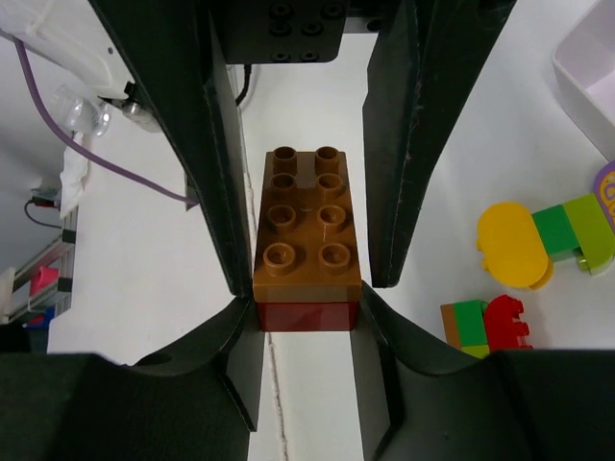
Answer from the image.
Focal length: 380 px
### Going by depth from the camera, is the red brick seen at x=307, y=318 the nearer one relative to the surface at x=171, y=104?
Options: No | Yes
No

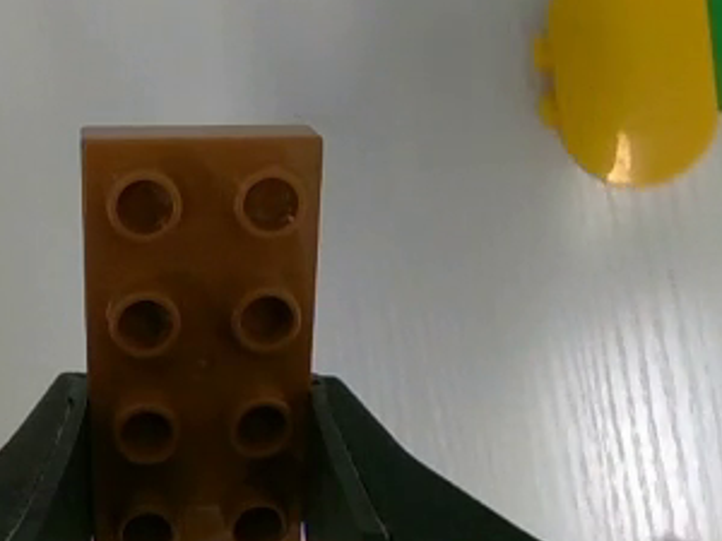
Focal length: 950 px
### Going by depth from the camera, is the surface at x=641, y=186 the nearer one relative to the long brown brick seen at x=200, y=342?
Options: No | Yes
No

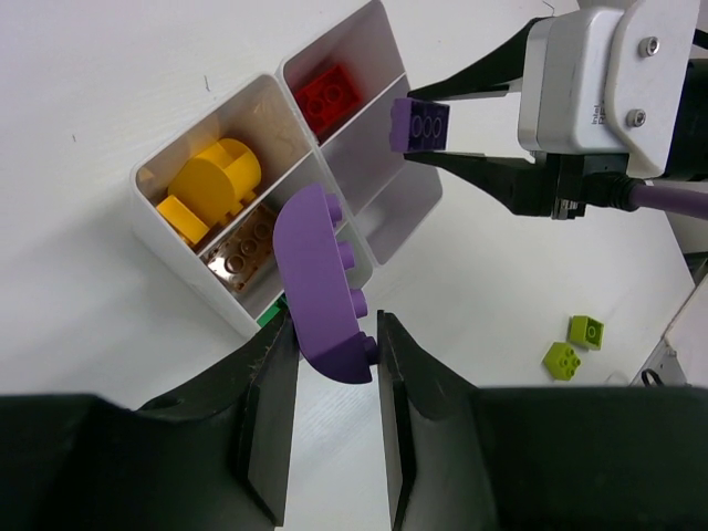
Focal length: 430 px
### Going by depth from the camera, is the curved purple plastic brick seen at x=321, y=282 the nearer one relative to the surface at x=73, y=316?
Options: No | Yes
Yes

